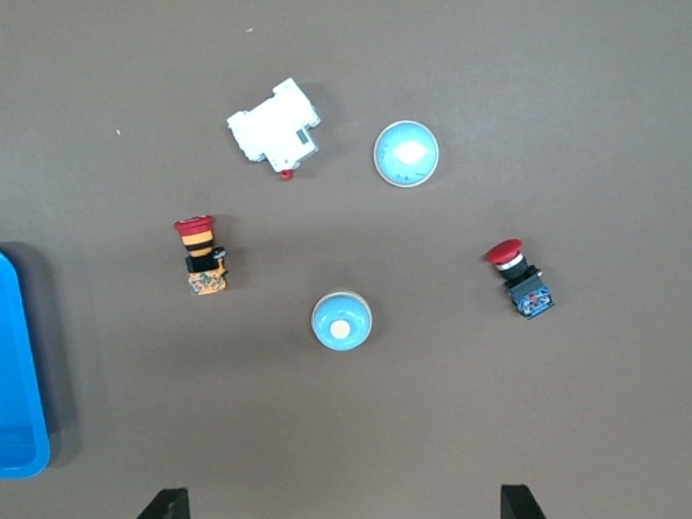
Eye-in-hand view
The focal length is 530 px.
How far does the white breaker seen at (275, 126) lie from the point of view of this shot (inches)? 19.5 inches
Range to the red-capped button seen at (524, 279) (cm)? 53.5 centimetres
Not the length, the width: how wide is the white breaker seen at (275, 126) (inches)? 3.1 inches
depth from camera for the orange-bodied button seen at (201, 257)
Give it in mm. 532 millimetres
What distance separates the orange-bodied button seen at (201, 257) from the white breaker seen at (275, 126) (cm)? 15.0 centimetres
